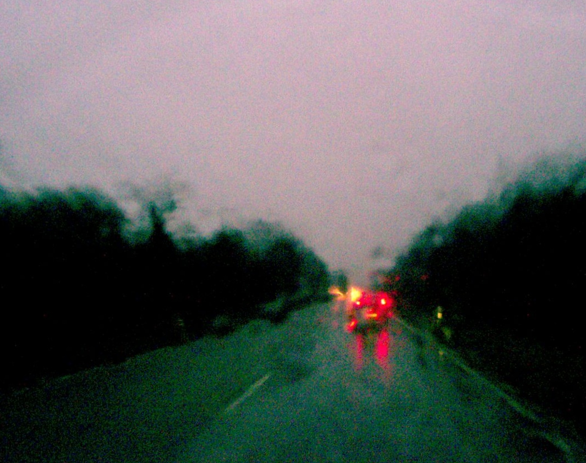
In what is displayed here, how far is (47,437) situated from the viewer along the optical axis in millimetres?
6043

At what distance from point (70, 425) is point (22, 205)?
1434 centimetres

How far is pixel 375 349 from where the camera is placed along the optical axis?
2310cm

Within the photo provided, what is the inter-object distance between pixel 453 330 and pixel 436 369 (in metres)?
1.54

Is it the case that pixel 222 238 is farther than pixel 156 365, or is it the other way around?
pixel 222 238

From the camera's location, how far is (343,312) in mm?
23491

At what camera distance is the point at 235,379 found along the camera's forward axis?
955 cm

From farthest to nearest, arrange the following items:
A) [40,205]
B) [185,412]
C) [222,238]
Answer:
[222,238]
[40,205]
[185,412]

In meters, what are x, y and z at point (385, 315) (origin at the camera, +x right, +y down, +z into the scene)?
(4.17, 3.73, 23.34)

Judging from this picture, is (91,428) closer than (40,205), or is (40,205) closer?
(91,428)

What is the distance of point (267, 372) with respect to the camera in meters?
10.1

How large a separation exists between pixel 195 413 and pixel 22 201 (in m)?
14.6

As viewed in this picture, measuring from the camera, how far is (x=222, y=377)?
963 centimetres

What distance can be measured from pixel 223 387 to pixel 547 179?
61.2 feet

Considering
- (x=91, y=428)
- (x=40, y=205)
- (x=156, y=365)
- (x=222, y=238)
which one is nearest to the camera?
(x=91, y=428)

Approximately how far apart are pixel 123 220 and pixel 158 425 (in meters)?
21.0

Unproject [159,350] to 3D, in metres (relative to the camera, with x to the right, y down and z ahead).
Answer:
(-3.68, 3.31, 15.11)

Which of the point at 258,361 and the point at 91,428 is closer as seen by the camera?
the point at 91,428

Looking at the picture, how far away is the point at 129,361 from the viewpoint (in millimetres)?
13263

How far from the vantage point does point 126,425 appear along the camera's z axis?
21.2 ft

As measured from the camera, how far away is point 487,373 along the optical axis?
9.28m

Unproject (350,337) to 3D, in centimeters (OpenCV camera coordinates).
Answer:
(259, 467, 2339)

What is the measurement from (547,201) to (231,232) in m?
26.6
